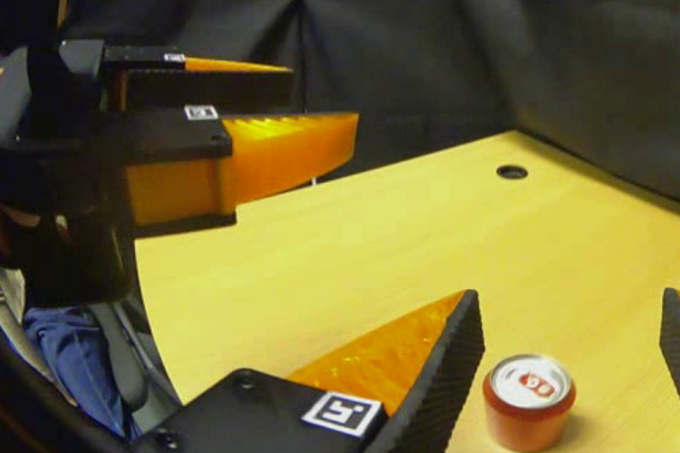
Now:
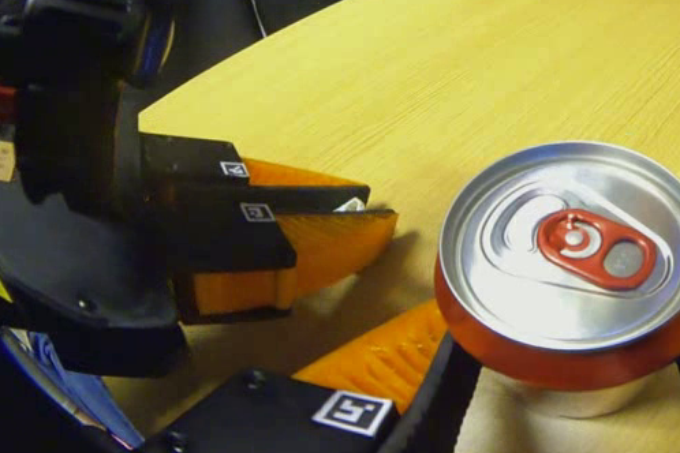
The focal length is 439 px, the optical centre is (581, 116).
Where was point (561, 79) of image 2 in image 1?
[545, 279]
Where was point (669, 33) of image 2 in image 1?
[628, 250]
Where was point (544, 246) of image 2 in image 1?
[521, 387]
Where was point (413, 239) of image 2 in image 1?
hidden
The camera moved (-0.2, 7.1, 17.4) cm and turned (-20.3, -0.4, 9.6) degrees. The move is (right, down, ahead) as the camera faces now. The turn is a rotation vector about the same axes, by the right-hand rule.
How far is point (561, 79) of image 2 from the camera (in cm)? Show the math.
Same point in image 1: (545, 279)
Lens distortion: too large to triangulate
Depth by eye ≈ 33.2 cm
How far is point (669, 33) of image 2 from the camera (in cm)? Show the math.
Same point in image 1: (628, 250)
Lens distortion: too large to triangulate
Depth by eye ≈ 38.7 cm
